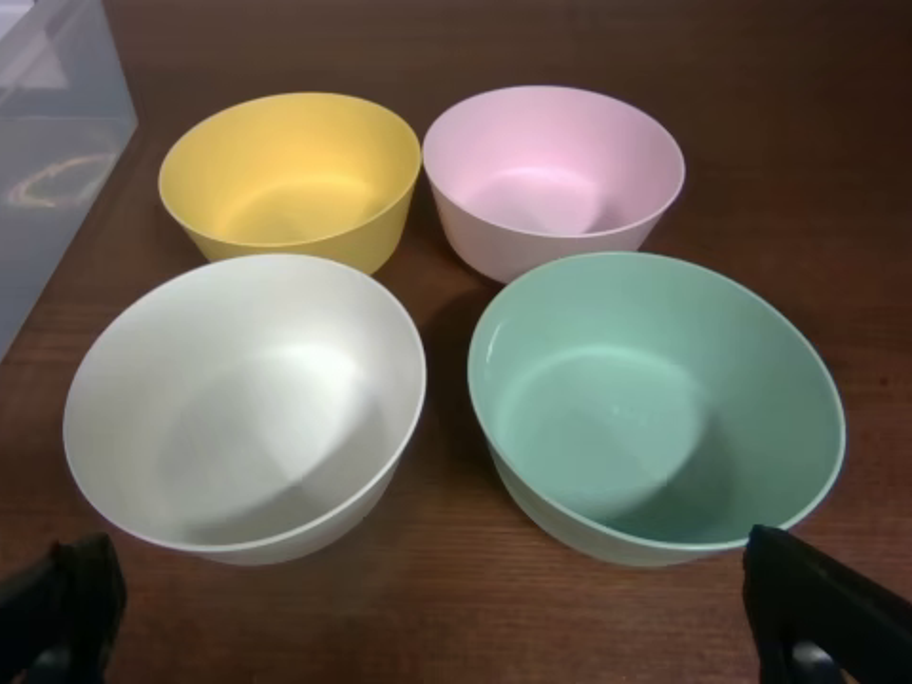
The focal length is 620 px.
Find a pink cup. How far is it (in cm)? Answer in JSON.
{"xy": [551, 162], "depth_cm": 33.9}
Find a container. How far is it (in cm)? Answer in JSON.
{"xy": [244, 407], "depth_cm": 25.2}
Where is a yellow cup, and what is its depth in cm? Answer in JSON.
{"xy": [285, 179], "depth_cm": 34.0}
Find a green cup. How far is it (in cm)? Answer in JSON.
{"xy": [654, 392], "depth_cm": 25.3}
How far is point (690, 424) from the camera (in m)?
0.243
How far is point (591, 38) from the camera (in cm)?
46.3
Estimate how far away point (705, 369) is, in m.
0.245
